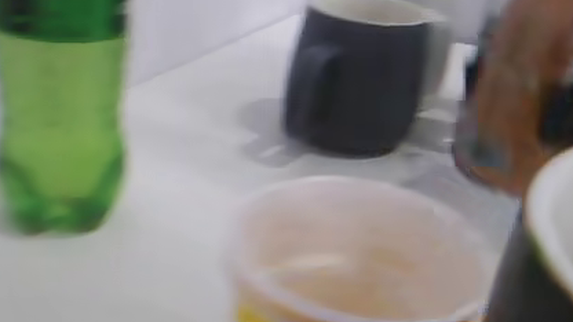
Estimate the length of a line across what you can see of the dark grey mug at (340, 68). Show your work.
True size ~ 8.9 cm
Edge pixels: (294, 54), (424, 95)
Size in pixels = sqrt((424 - 294)**2 + (95 - 54)**2) = 136 px
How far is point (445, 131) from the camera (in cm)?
48.1
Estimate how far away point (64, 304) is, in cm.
27.5
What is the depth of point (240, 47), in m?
0.609
